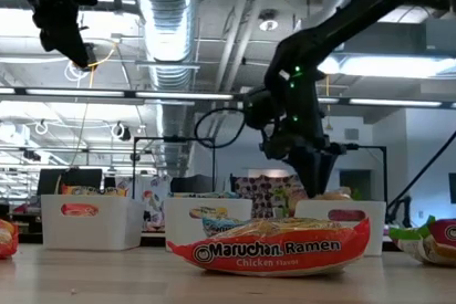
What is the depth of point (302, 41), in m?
0.607
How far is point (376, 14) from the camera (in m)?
0.561
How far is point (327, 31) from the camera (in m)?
0.592
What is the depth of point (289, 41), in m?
0.621
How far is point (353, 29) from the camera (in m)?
0.581
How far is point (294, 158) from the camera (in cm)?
59.0
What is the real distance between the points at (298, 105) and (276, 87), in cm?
6.3
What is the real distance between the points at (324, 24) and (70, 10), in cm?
40.5
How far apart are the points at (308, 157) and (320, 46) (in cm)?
18.8
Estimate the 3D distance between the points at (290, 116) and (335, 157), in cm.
10.7
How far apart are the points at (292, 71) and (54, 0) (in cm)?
40.0
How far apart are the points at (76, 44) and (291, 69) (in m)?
0.360
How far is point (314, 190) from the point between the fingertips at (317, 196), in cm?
2.4
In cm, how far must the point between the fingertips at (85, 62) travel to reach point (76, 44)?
3.1
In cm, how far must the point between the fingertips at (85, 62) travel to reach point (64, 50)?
4.1
